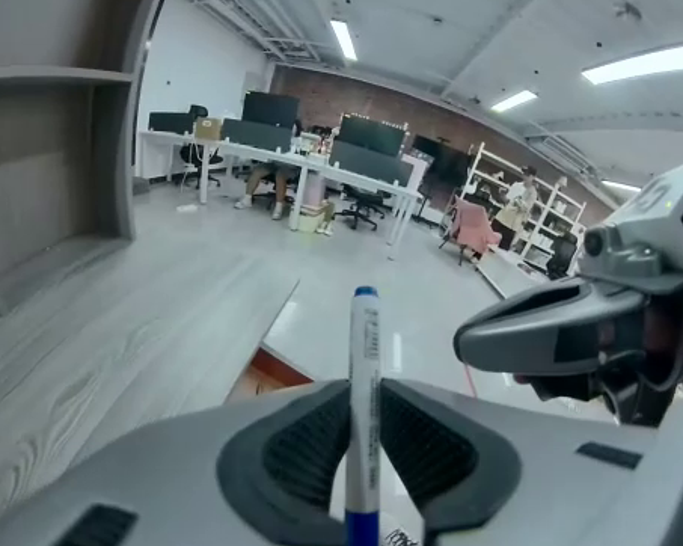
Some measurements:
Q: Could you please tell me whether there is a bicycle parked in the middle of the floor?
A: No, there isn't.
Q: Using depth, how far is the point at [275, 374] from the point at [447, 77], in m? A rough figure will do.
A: Around 4.7 m.
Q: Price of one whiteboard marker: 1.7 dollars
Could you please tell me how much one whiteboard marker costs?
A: One whiteboard marker costs 1.7 dollars.
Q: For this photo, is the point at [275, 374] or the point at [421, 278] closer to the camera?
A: The point at [275, 374].
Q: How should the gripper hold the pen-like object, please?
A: Please grip it gently but firmly around the middle of its barrel, keeping it upright so it doesn't slip.
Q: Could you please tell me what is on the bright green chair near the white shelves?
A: Actually, the chair there looks pink, not green.
